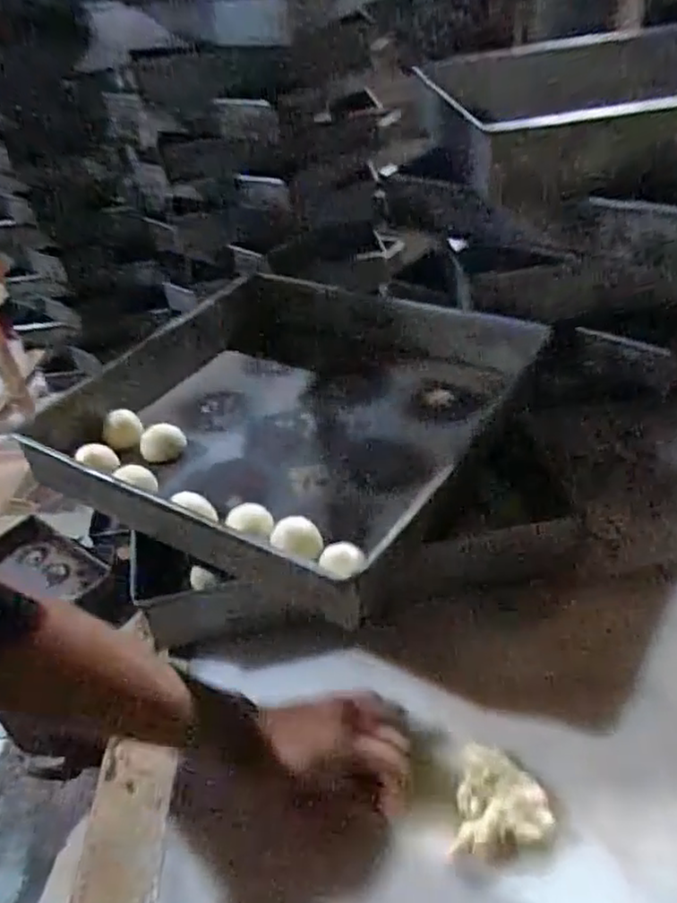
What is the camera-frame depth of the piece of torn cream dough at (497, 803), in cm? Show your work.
Edges: (492, 746), (492, 864)
True span parallel to the image plane ≈ 8.3 cm
Span in pixels = 864 − 746 = 118 px
Focal length ≈ 680 px
Distance from the camera = focal length × true span / span in pixels = 680 × 8.3 / 118 = 47.8 cm
